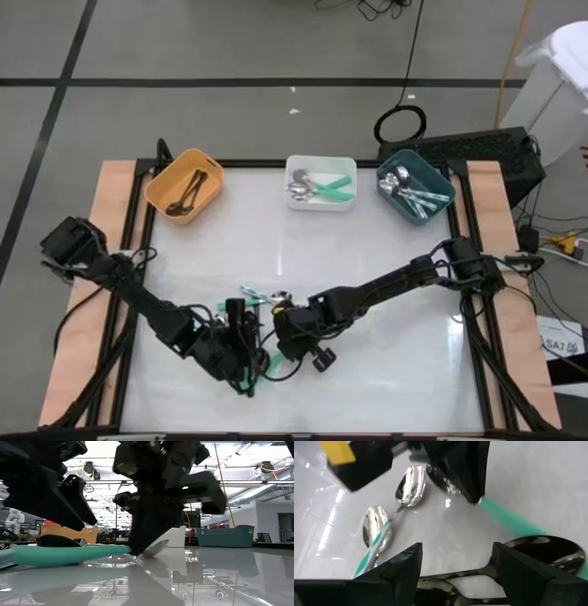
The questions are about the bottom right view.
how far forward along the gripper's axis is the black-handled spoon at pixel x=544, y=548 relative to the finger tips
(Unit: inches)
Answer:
Around 0.3 in to go.
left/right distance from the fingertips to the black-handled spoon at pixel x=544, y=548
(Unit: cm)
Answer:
Probably 7.1 cm to the right.
